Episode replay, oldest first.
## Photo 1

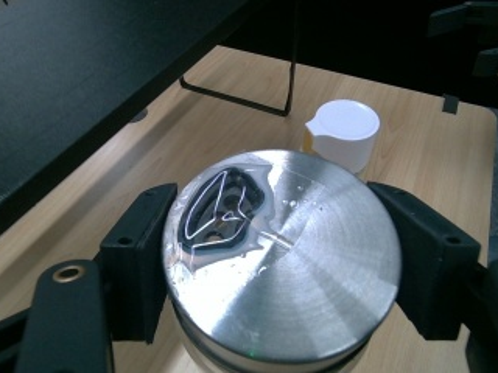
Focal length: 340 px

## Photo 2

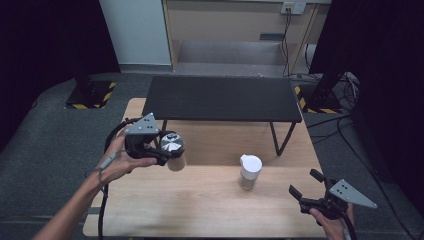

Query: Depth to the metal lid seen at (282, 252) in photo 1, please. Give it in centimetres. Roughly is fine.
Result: Approximately 8 cm.
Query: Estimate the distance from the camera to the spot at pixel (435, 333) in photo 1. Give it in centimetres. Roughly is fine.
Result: Looks like 8 cm.
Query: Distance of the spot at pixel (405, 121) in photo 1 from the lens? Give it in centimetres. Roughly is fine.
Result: Around 67 cm.
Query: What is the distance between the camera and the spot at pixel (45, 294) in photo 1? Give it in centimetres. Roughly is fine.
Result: That's 6 cm.
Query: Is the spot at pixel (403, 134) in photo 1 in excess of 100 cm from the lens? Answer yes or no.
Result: no
